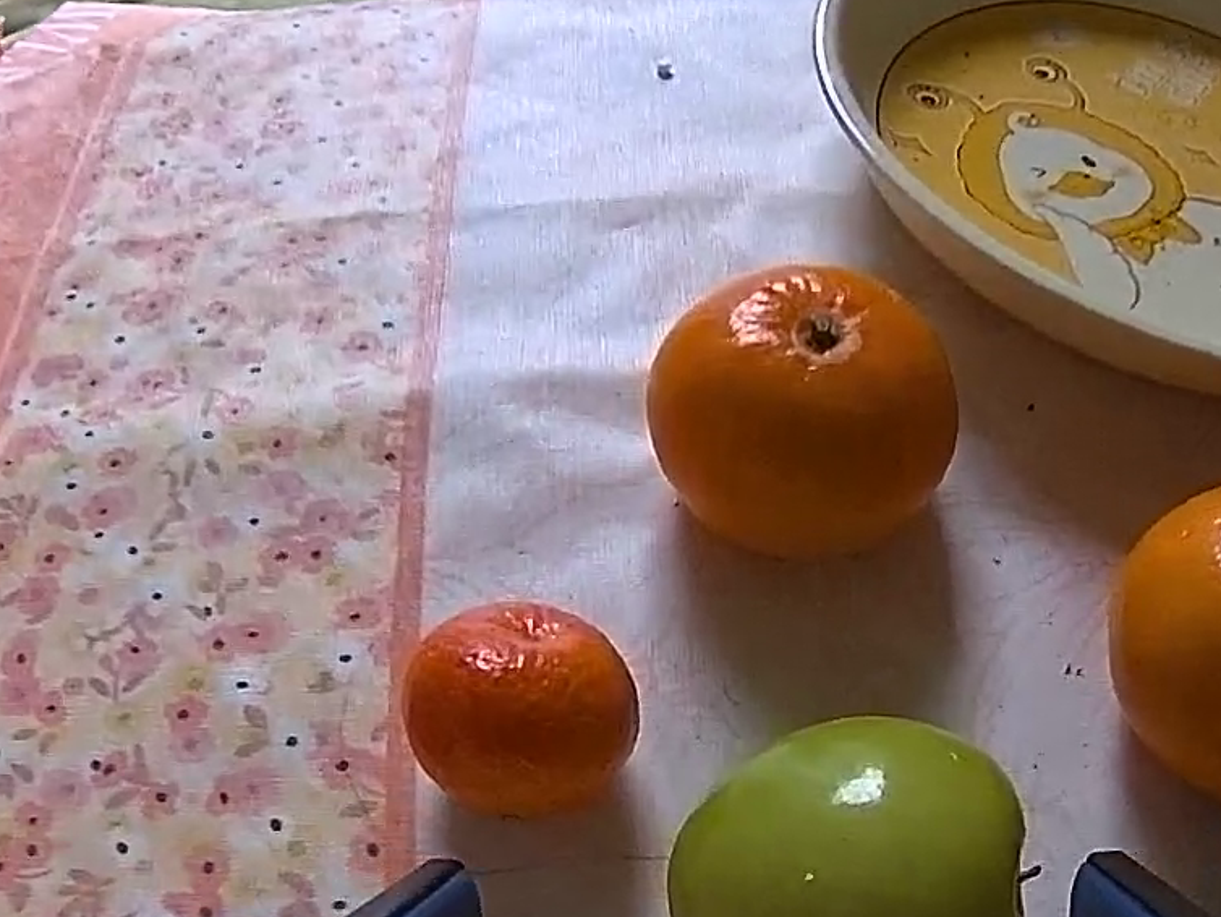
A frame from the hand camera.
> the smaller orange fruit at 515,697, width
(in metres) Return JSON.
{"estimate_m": 0.039}
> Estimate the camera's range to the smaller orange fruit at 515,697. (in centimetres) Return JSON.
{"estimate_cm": 18.7}
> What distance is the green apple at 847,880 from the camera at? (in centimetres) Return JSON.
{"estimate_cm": 16.2}
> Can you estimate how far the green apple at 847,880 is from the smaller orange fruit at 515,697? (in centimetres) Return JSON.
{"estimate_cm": 6.1}
